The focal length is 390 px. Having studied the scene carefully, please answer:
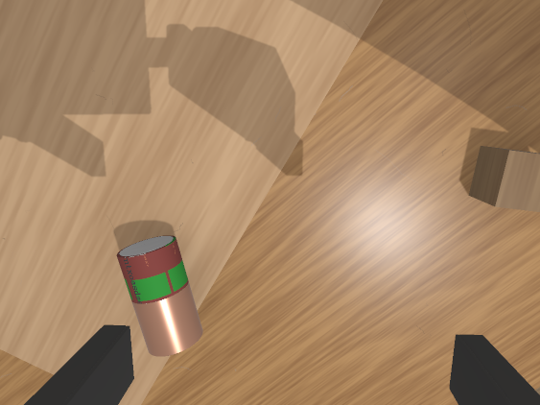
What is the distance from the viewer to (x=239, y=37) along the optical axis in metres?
0.215

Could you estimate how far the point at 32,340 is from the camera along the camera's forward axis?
0.258 meters

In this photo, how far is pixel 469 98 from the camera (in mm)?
219

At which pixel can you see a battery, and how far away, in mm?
[161,295], 214 mm

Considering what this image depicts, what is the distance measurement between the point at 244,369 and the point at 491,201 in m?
0.183

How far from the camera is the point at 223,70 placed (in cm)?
21.9

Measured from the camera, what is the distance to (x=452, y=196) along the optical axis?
0.757 feet

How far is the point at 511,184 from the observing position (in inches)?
7.83

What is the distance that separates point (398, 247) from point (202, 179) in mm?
125

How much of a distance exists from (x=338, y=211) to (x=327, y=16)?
0.107 m

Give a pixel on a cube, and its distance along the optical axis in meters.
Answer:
[516,178], 0.198 meters

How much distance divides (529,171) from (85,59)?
242mm

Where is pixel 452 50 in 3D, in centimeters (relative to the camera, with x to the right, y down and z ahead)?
(9.9, -8.3, 21.3)

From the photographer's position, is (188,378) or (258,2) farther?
(188,378)

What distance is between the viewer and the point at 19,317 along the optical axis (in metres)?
0.254

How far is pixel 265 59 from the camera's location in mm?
217

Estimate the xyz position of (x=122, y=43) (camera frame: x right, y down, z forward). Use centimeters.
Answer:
(-8.0, -8.6, 21.7)
